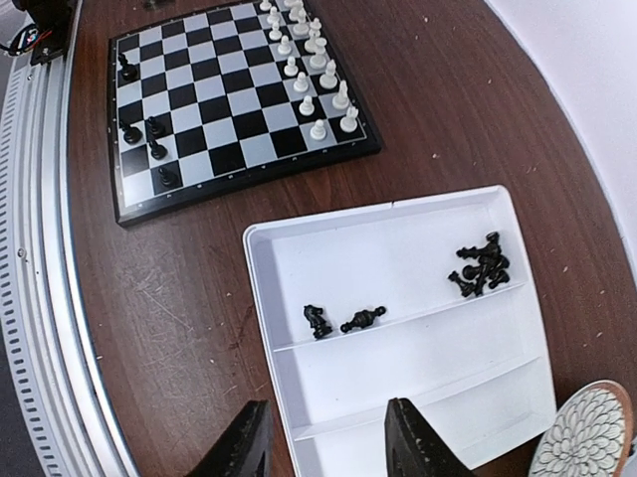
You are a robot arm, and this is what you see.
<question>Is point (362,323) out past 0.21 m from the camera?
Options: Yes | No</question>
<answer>Yes</answer>
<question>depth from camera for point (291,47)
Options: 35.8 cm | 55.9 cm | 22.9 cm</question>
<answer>35.8 cm</answer>
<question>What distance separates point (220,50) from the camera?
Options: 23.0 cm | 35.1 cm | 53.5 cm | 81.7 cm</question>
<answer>35.1 cm</answer>
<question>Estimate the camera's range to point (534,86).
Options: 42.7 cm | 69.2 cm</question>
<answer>42.7 cm</answer>
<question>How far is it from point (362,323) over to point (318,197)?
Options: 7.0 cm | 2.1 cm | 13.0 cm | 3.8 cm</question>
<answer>13.0 cm</answer>
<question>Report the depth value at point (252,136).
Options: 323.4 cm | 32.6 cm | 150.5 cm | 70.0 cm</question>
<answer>32.6 cm</answer>
